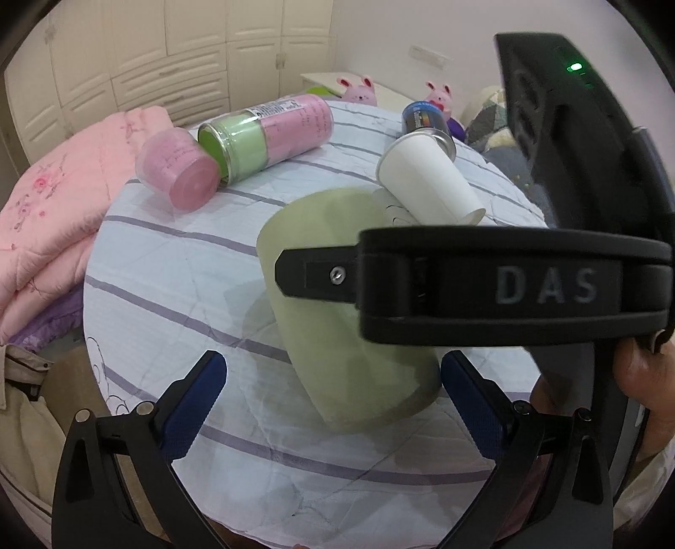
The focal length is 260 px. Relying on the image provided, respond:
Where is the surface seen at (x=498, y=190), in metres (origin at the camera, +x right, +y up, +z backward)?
(0.228, 0.121, -0.290)

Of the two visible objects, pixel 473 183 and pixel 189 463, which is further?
pixel 473 183

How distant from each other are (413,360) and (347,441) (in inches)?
2.67

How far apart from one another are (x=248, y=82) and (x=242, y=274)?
1936mm

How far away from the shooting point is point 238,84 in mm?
1374

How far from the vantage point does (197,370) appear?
8.8cm

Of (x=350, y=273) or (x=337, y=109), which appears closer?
(x=350, y=273)

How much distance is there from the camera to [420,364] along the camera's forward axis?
0.10 metres

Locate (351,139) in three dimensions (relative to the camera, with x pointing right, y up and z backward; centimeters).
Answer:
(2.5, 18.1, -30.4)

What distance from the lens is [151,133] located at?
721 millimetres

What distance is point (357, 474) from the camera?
113 mm

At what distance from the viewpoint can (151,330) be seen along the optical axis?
145 millimetres

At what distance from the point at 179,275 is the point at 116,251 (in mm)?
85

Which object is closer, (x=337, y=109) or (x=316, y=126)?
(x=316, y=126)

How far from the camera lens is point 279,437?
0.399 ft

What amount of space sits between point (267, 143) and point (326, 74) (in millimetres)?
1700

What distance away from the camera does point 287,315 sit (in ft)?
0.36

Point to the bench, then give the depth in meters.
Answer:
[177,270], 0.173 meters
